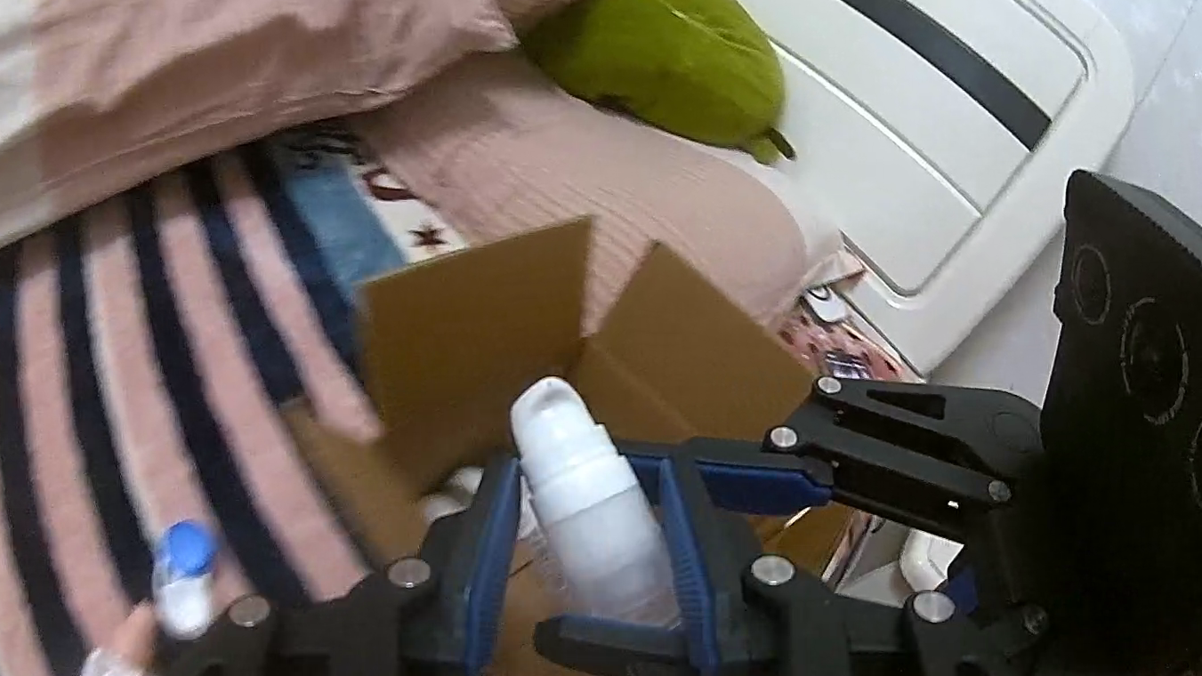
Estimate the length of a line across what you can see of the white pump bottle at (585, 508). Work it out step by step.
Physical span ≈ 2.4 cm
Edges: (537, 524), (642, 491)
Span in pixels = √((642 − 537)² + (524 − 491)²) = 110 px
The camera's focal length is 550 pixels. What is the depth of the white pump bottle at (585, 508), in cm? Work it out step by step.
Distance = focal length × physical span / span in pixels = 550 × 2.4 / 110 = 12.0 cm
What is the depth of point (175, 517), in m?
0.225
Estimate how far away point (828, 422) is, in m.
0.140
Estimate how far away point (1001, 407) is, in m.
0.133
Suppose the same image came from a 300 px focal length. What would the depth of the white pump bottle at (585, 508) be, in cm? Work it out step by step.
Distance = focal length × physical span / span in pixels = 300 × 2.4 / 110 = 6.5 cm
